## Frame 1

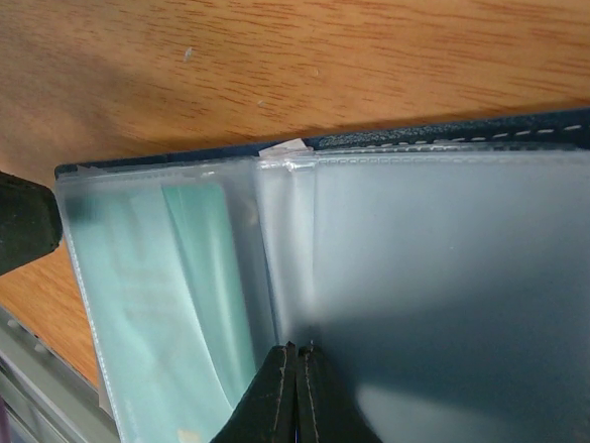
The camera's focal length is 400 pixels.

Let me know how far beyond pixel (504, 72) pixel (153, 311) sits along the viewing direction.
0.04 m.

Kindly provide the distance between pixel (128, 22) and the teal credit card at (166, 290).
Approximately 0.07 m.

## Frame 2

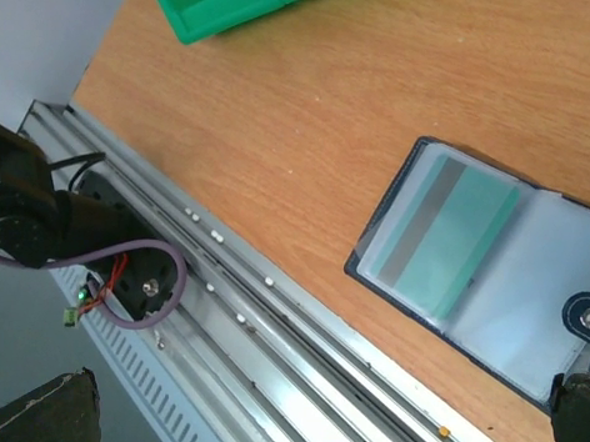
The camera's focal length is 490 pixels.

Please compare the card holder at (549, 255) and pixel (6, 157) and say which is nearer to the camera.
The card holder at (549, 255), it seems.

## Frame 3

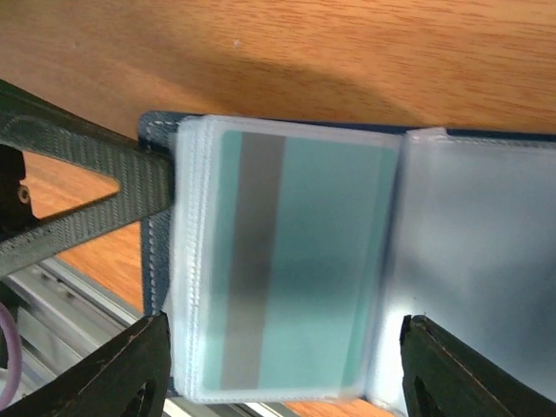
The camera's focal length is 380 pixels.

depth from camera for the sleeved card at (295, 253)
It's 0.11 m away.

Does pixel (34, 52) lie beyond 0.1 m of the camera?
Yes.

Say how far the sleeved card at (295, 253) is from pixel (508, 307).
Somewhere around 0.06 m.

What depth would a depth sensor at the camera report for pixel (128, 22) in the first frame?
The camera is 0.10 m from pixel (128, 22) in the first frame.

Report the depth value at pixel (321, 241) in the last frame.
I'd estimate 0.11 m.

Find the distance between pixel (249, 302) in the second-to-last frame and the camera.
Depth: 0.38 m.

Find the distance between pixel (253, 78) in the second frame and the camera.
Estimated at 0.44 m.

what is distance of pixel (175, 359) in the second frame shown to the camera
Roughly 0.40 m from the viewpoint.

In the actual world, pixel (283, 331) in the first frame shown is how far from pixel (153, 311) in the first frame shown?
Around 0.04 m, point to point.

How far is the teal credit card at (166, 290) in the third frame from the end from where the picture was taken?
Depth: 0.10 m.

